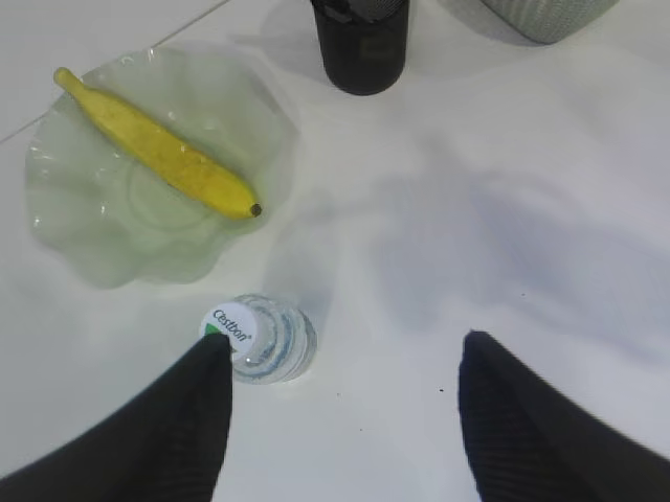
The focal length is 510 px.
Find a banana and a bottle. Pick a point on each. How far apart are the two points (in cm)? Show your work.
Banana: pixel (203, 180), depth ~ 42.7 cm
Bottle: pixel (273, 337), depth ~ 29.2 cm
Difference in the image plane ~ 12.7 cm
Depth difference = 42.7 - 29.2 = 13.5 cm
Distance = sqrt(difference in the image plane**2 + depth difference**2) = sqrt(12.7**2 + 13.5**2) = 18.5 cm
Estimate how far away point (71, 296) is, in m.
0.46
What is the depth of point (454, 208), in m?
0.45
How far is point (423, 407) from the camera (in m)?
0.41
